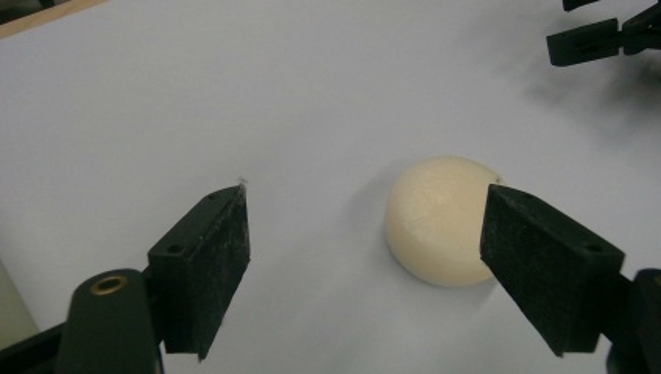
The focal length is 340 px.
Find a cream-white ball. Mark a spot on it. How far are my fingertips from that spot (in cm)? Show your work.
Where the fingertips would meet: at (359, 209), depth ≈ 11.4 cm
Cream-white ball: at (437, 200), depth ≈ 16.6 cm
Ahead = object depth - fingertip depth = 16.6 - 11.4 = 5.2 cm
Right of the fingertips ≈ 4.3 cm
Down from the fingertips ≈ -0.1 cm
Distance = √(ahead² + right² + down²) = √(5.2² + 4.3² + (-0.1)²) = 6.7 cm
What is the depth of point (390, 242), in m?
0.172
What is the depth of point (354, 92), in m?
0.260
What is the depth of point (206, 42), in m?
0.293
